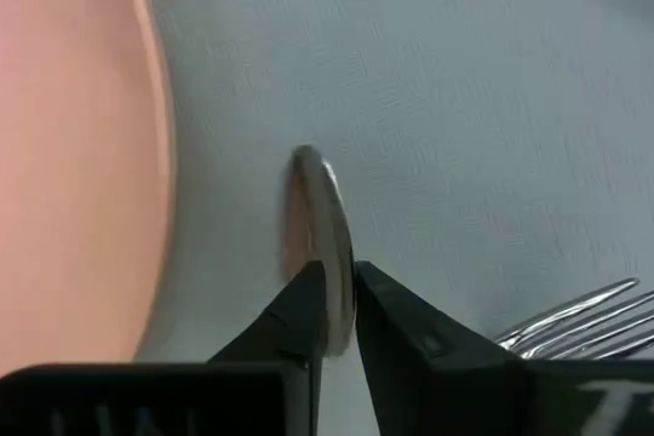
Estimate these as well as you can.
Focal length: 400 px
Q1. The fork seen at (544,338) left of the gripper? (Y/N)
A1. N

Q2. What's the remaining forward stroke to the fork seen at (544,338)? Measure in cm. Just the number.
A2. 1.0

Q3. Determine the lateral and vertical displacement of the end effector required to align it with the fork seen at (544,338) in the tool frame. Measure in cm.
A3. right by 6.7 / down by 2.7

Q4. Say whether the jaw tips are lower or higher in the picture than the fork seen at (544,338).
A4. higher

